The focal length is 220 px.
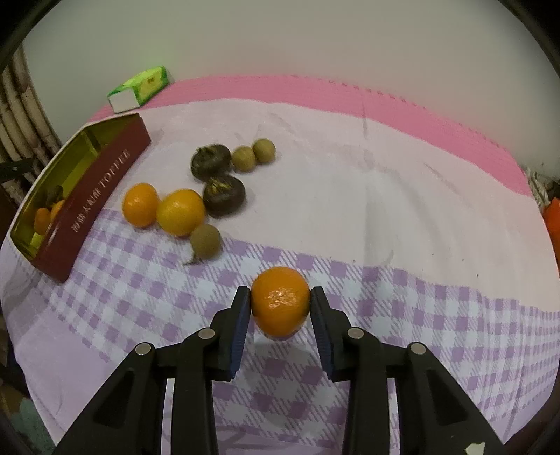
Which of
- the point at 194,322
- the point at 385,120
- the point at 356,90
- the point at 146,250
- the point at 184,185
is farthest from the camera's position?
the point at 356,90

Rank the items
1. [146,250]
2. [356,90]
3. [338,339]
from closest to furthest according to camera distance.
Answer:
[338,339], [146,250], [356,90]

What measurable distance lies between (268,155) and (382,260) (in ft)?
0.47

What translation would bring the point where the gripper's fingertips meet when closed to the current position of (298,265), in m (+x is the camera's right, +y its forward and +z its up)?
(0.013, 0.028, 0.016)

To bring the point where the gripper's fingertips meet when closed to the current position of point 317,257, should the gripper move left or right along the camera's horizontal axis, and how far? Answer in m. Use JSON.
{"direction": "right", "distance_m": 0.028}

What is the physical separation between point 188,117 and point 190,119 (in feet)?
0.04

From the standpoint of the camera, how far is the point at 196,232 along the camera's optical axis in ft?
0.48

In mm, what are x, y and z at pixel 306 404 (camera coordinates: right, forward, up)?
(17, 107, -107)

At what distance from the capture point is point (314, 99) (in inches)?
11.83

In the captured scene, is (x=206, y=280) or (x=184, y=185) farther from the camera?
(x=184, y=185)

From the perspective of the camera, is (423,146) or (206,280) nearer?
(206,280)

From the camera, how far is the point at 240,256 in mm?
161

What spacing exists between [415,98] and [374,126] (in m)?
0.20

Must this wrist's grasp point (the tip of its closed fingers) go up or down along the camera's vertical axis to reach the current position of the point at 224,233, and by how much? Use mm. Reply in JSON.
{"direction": "up", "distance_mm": 40}

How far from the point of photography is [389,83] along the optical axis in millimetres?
312

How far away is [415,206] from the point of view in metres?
0.19

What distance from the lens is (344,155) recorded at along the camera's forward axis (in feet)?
0.73

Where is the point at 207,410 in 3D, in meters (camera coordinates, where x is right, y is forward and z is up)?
(-0.020, 0.044, -0.049)

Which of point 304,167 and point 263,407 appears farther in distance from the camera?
point 304,167

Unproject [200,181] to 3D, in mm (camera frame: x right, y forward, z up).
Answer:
(-79, 202, 57)

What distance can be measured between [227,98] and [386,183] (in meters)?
0.29

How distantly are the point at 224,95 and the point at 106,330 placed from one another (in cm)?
38.8

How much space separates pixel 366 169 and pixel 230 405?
246 mm

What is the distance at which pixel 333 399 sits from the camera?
0.355ft

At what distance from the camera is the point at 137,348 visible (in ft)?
0.21

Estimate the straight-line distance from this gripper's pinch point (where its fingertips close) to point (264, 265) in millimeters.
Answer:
35

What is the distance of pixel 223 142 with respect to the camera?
235mm
